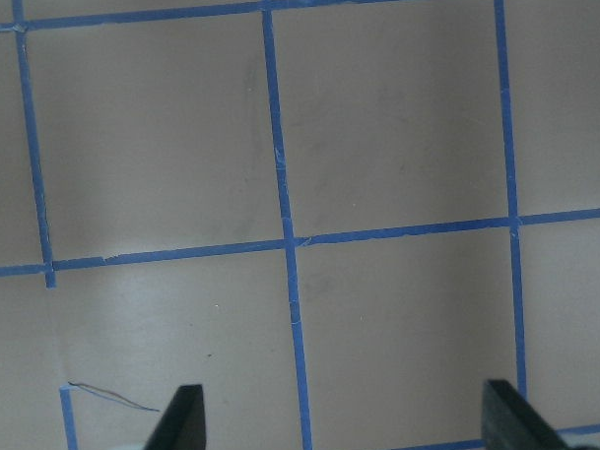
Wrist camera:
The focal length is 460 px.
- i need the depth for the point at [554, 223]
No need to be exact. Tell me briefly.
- 48 centimetres, roughly.
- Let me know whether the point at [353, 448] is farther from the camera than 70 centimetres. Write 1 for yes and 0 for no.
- 0
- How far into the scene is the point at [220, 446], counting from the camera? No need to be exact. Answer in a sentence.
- It's about 49 centimetres away.
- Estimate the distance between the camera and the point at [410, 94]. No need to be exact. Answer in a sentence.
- The camera is 46 centimetres from the point at [410, 94].
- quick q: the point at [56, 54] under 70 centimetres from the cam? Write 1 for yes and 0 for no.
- 1
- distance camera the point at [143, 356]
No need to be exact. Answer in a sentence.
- Its depth is about 48 centimetres.
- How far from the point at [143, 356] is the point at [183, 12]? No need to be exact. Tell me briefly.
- About 35 centimetres, straight-line.
